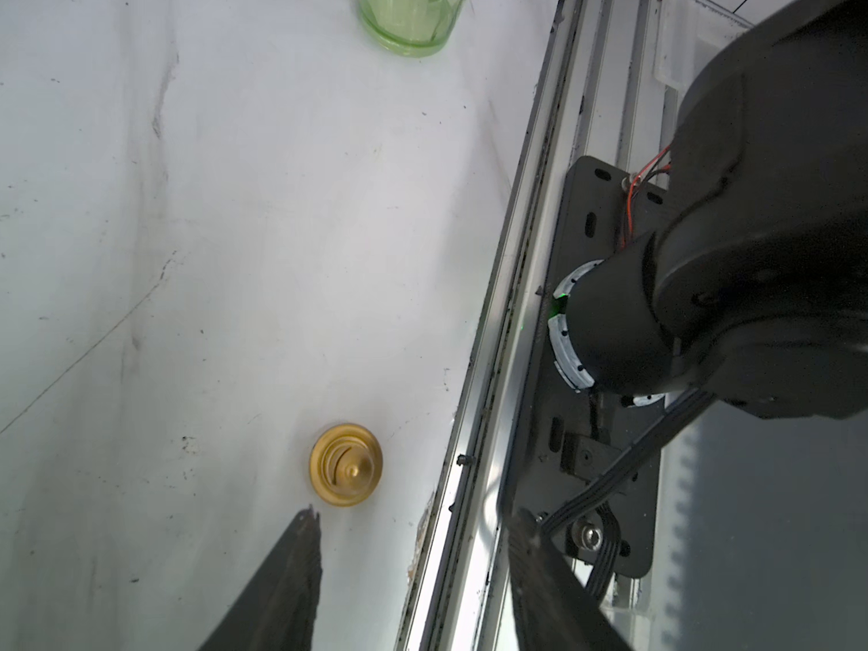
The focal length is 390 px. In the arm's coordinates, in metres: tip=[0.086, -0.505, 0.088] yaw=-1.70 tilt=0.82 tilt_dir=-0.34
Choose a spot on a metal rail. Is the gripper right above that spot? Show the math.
Metal rail: pixel (497, 378)
Where the gripper would land: (370, 497)
Error right in the picture: about 0.061 m
Error up in the picture: about 0.046 m
Picture right, in the arm's axes = (cos(yaw), sin(yaw)) = (cos(-1.70), sin(-1.70)) = (-0.129, -0.992)
Picture up, in the arm's axes = (-sin(yaw), cos(yaw)) = (0.992, -0.129)
Move = error right * picture right + error up * picture up = 0.061 * (-0.129, -0.992) + 0.046 * (0.992, -0.129) = (0.038, -0.066) m
Goal = tip + move = (0.086, -0.505) + (0.038, -0.066) = (0.124, -0.571) m
Distance to move = sqrt(0.038^2 + (-0.066)^2) = 0.076 m
Lined up (within 0.02 m)? 0.076 >= 0.02, so no
